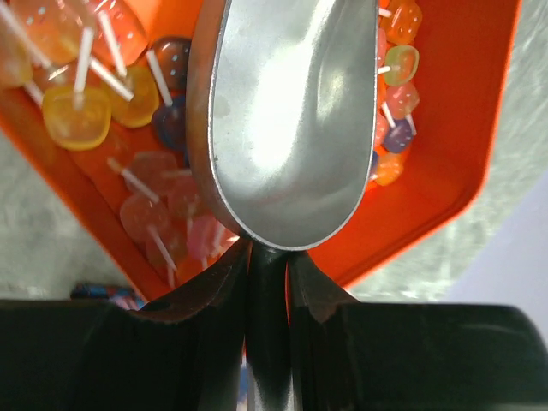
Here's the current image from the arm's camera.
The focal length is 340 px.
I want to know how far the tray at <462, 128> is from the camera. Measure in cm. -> 18.6 centimetres.
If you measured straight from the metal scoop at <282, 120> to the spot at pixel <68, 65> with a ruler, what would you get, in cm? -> 8.1 centimetres.
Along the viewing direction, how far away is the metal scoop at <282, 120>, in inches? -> 5.6 inches.
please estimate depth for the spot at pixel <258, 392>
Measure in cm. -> 10.5 centimetres.
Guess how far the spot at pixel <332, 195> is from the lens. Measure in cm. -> 14.0 centimetres.
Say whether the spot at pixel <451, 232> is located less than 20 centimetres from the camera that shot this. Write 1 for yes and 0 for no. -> 0
